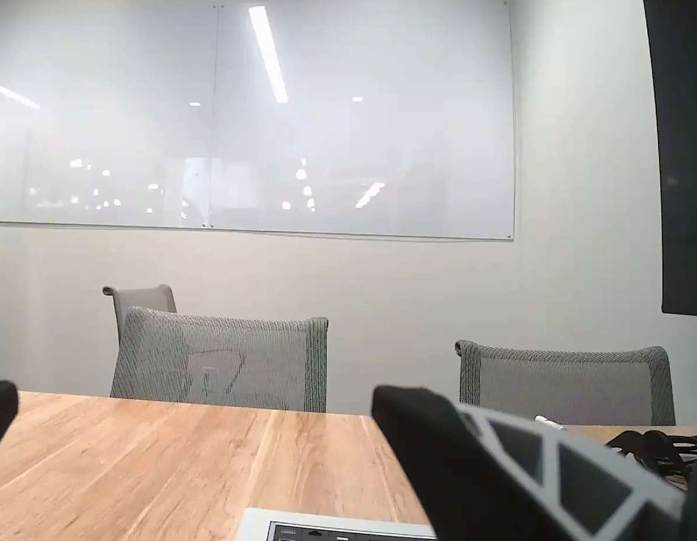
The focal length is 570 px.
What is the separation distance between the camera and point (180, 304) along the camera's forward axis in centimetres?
285.8

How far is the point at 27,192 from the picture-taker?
2.85m

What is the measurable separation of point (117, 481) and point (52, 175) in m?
2.71

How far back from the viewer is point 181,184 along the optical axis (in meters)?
2.87

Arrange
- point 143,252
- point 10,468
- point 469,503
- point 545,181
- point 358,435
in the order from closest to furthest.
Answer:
point 469,503 → point 10,468 → point 358,435 → point 545,181 → point 143,252

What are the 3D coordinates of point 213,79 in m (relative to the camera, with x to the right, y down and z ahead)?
(-0.678, -1.024, 2.894)

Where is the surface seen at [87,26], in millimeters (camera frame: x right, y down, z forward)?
(-1425, -1400, 2884)

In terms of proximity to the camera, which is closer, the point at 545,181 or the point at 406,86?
the point at 545,181

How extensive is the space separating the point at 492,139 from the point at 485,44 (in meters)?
0.49

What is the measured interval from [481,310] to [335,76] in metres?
1.36

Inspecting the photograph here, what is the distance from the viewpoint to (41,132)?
112.56 inches

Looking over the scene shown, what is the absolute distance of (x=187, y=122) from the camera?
2886 millimetres

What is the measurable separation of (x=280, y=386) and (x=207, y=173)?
195.5 cm

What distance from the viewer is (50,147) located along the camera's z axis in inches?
112.56

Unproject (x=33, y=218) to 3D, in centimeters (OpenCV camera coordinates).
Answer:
(-171.6, -28.6, 284.3)

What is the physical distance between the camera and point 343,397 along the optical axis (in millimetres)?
2860

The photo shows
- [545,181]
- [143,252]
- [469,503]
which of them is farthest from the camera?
[143,252]

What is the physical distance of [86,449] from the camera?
0.73 meters

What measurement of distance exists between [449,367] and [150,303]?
1510 mm

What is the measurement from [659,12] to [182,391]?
1411 millimetres

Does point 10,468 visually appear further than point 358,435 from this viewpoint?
No

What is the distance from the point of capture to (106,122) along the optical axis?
2874 millimetres
